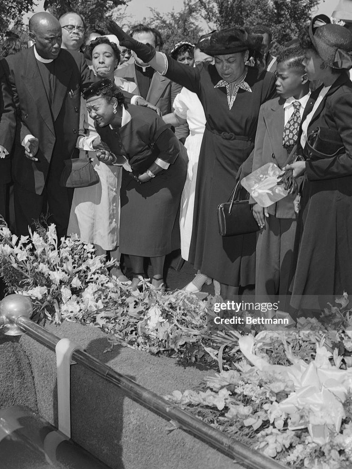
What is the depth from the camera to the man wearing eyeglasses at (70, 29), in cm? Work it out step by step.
Opposite edges: (70, 12), (74, 51)
Actual size across the view ~ 36.7 cm
Size in pixels = sqrt((74 - 70)**2 + (51 - 12)**2) = 39 px
Focal length ~ 600 px
Depth = focal length * actual size / size in pixels = 600 * 36.7 / 39 = 564.6 cm
